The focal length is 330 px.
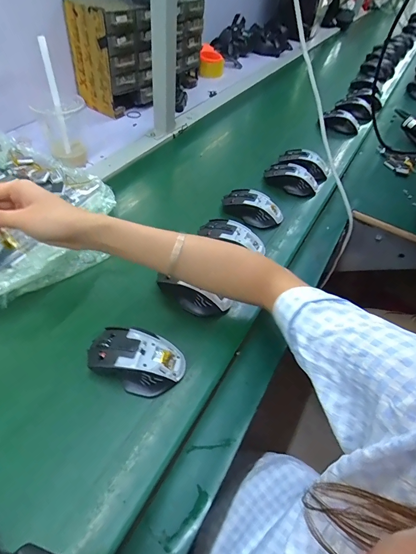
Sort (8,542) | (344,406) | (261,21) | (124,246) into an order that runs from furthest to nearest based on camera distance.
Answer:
(261,21)
(8,542)
(124,246)
(344,406)

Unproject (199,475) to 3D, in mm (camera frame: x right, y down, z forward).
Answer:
(-9, 203, 333)

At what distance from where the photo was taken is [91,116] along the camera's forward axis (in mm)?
901

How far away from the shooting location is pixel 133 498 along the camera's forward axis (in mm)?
323

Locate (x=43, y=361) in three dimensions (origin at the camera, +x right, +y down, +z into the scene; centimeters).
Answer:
(-33.5, 17.2, 66.4)

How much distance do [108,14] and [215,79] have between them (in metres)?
0.494

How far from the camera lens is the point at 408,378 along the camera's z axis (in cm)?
22.3

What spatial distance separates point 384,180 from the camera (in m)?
0.777

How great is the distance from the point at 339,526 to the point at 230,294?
0.796ft

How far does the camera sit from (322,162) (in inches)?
28.87

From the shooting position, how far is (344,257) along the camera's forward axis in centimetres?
78.0

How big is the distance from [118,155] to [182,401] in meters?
0.798

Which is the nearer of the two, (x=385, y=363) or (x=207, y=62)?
(x=385, y=363)

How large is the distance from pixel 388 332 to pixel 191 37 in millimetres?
962

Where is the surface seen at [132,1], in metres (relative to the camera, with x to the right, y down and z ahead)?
(-0.172, -0.626, 0.742)

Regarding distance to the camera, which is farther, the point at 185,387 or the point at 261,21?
the point at 261,21

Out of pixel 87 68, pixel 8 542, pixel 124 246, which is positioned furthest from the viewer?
pixel 87 68

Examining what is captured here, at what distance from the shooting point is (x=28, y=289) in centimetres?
46.2

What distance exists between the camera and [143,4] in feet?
2.392

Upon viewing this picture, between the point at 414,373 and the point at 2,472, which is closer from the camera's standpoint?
the point at 414,373

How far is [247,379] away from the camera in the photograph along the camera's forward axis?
40.7 centimetres

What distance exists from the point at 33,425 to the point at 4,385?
0.323 ft

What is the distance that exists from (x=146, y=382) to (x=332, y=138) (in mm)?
813
